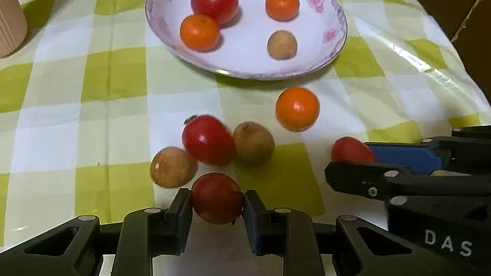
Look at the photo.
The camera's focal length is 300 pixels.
### Determine the physical width of the orange at pixel <297, 105>. Give it in meters. Answer in JSON.
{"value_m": 0.032}

### The orange at pixel <297, 105> or the plate, which one's closer? Answer in JSON.
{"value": "orange"}

